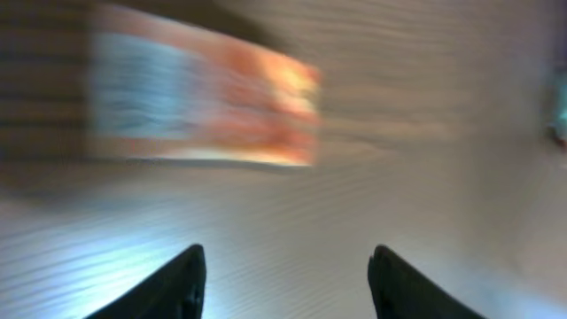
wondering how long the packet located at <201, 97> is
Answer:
11.6 centimeters
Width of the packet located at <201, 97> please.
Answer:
6.2 centimeters
